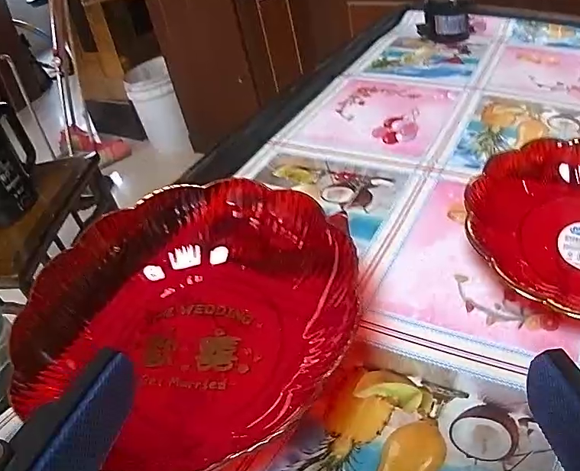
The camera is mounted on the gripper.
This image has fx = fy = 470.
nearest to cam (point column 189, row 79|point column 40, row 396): point column 40, row 396
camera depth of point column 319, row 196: 35.1 cm
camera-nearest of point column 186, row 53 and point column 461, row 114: point column 461, row 114
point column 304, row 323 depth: 26.4 cm
